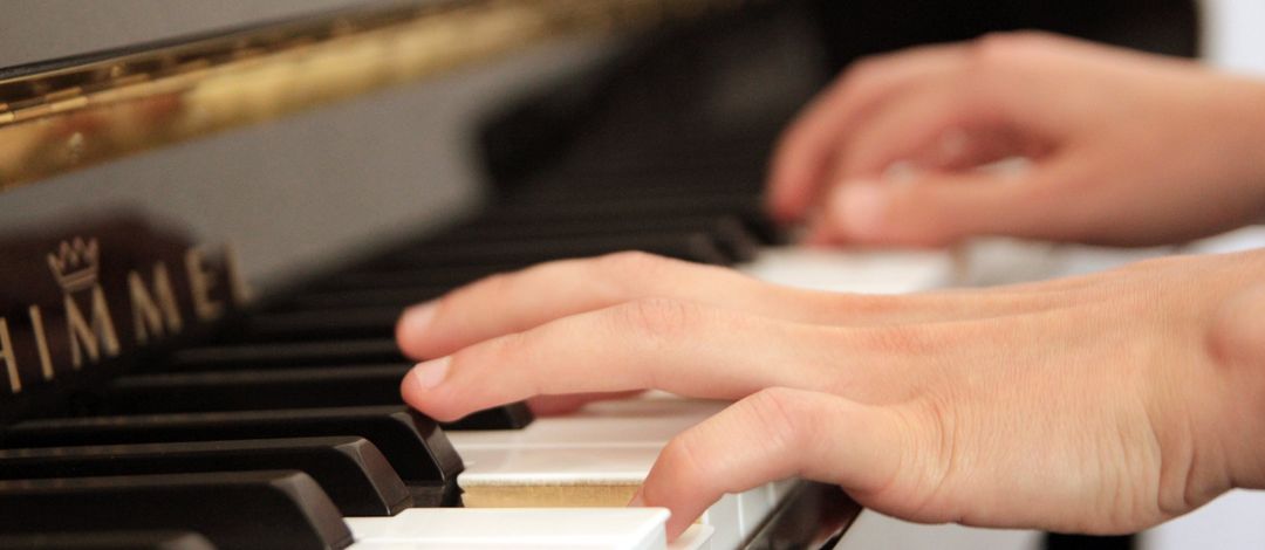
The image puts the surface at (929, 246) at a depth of 25.2 inches.
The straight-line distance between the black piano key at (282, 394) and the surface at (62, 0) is 3.8 inches.
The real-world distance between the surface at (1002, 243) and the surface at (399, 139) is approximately 7.4 inches.
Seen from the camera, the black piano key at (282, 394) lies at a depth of 18.1 inches.
